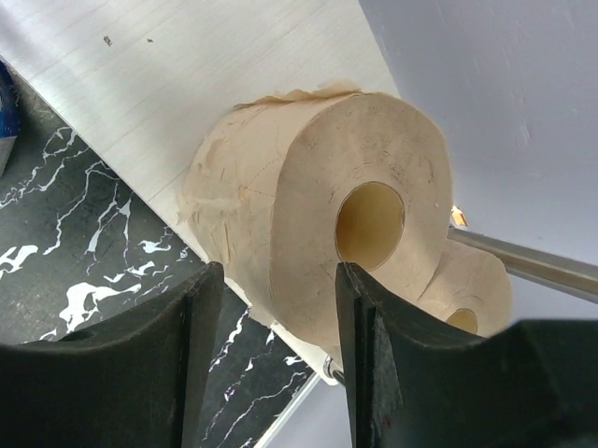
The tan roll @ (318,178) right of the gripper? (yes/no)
yes
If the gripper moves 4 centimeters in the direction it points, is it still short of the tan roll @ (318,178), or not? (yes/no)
no
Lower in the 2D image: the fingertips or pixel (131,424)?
pixel (131,424)
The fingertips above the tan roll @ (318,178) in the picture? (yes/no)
no
